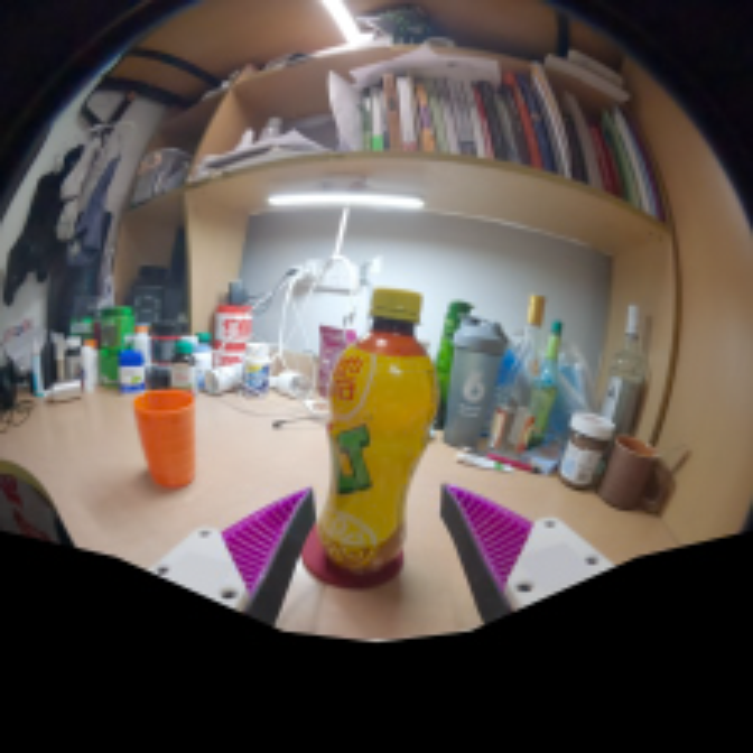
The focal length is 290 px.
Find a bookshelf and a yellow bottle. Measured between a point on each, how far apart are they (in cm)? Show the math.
Bookshelf: at (472, 136), depth: about 35.2 cm
Yellow bottle: at (374, 438), depth: about 15.1 cm
Gap in the image plane: about 47.0 cm
Depth gap = 35.2 - 15.1 = 20.1 cm
Straight-line distance = sqrt(gap in the image plane^2 + depth gap^2) = sqrt(47.0^2 + 20.1^2) = 51.1 cm
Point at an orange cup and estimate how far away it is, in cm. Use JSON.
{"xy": [166, 438], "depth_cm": 22.6}
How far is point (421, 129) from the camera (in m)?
0.361
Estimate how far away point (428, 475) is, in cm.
38.1
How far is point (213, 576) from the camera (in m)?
0.060
